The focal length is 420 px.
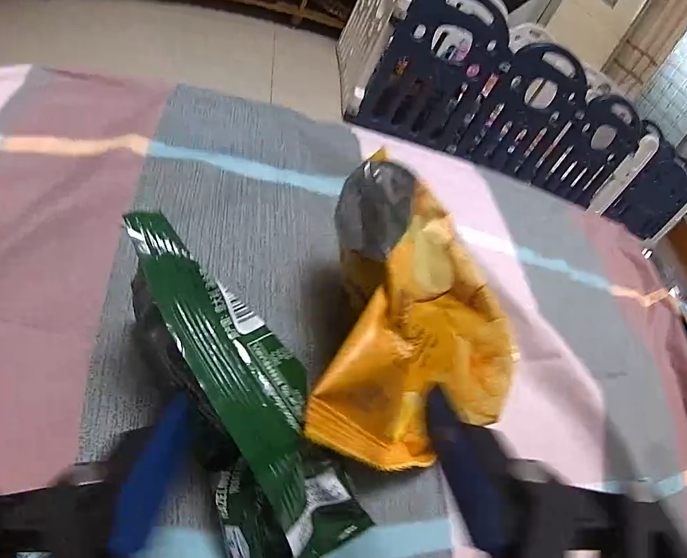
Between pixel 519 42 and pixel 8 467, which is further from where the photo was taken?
pixel 519 42

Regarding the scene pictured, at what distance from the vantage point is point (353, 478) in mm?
157

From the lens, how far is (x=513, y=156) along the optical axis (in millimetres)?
1440

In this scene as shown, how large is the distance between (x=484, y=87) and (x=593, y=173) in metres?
0.671

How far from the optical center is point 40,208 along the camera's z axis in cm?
16.8

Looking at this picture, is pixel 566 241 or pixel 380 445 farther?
pixel 566 241

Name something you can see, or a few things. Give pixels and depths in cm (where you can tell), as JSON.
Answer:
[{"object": "crumpled yellow chip bag", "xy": [417, 333]}, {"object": "green snack wrapper", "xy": [242, 380], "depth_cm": 11.1}]

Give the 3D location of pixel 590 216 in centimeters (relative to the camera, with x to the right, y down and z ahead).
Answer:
(31.6, -8.0, 45.6)

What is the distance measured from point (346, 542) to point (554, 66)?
1.472 meters

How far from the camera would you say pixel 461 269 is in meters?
0.168

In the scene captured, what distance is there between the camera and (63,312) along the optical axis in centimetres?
14.6

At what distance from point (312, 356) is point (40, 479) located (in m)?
0.128

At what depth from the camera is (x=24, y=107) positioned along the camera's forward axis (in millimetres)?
203

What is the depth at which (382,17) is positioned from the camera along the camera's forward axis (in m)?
1.170

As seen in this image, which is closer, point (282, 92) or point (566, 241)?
point (566, 241)

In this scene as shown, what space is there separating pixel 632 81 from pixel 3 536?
2.964 m

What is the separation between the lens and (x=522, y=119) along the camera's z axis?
4.296 ft

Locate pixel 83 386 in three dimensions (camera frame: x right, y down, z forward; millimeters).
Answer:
(-100, 42, 134)
